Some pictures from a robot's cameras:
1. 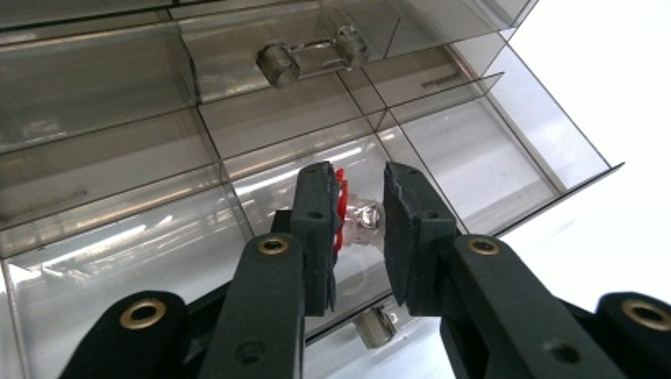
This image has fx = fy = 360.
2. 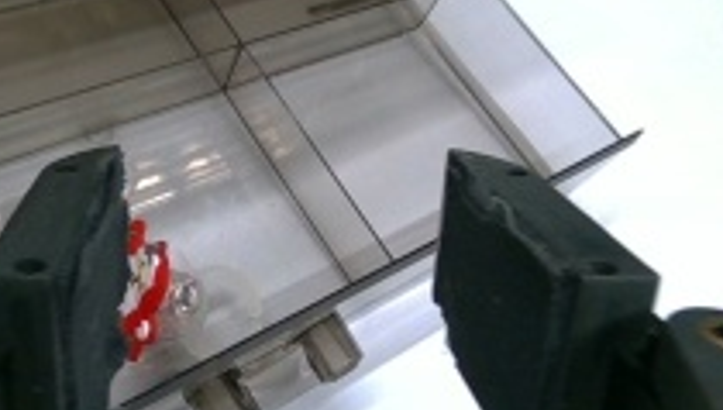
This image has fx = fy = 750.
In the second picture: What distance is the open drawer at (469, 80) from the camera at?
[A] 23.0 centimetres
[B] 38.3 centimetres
[A]
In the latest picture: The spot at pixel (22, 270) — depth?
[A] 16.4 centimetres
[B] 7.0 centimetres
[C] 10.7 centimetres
[B]
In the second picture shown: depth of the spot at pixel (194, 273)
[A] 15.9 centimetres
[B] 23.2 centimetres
[A]
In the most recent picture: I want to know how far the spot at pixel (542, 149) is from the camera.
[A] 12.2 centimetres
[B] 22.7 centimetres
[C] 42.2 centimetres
[B]
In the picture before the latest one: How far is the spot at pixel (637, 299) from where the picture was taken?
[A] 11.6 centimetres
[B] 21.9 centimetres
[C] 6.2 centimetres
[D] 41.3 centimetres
[C]
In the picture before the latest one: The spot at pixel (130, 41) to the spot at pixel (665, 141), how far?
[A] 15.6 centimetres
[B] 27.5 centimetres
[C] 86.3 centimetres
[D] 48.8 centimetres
[B]
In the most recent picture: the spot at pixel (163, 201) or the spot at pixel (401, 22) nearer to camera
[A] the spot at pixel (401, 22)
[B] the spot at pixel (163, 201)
[B]
